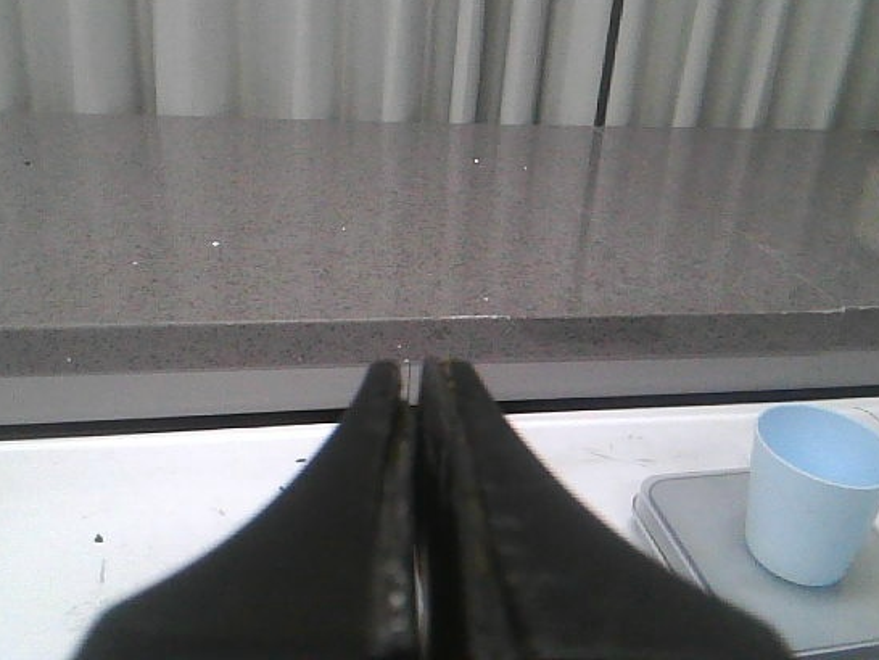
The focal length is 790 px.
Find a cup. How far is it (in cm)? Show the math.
Position in the image: (794, 491)
Edge pixels: (768, 566), (843, 415)
Apparent span = √((843 − 768)² + (566 − 415)²) = 169 px
True span ≈ 10.1 cm
Depth = focal length × true span ÷ apparent span = 790 × 10.1 ÷ 169 = 47.2 cm
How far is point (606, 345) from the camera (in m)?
0.65
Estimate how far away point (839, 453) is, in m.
0.47
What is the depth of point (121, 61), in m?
1.13
